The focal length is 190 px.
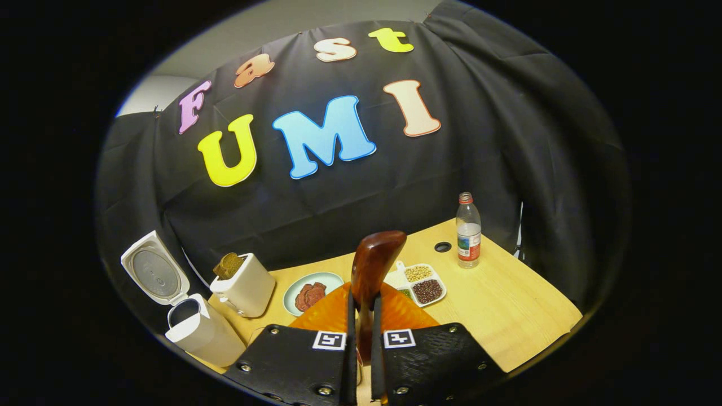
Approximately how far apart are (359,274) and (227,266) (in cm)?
54.0

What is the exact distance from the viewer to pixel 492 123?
1.656 feet

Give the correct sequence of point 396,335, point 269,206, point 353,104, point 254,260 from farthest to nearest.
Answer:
point 269,206 > point 353,104 > point 254,260 > point 396,335

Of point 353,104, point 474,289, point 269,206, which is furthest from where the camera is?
point 269,206

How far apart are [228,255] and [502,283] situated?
0.764 meters

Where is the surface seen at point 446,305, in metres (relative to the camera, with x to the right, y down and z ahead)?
(0.188, 0.254, 0.316)

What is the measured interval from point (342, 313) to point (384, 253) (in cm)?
4.8

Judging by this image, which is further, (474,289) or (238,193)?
(238,193)

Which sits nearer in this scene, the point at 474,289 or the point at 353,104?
the point at 474,289

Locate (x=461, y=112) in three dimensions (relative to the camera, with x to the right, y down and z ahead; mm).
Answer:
(408, -438, 568)

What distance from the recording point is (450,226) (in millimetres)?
614

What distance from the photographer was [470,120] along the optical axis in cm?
55.7

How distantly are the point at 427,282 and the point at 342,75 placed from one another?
2.865 feet

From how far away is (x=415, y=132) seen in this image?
62.9cm

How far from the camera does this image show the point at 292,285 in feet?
1.688

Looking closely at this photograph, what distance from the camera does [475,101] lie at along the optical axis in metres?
0.511

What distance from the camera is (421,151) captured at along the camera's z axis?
25.56 inches

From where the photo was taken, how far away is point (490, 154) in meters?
0.555

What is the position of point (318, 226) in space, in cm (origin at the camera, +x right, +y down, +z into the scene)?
(-17.6, 9.3, 71.2)

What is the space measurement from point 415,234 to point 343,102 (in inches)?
25.02

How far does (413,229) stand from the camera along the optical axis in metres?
0.735

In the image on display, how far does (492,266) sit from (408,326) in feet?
1.443

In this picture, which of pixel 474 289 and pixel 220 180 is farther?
pixel 220 180
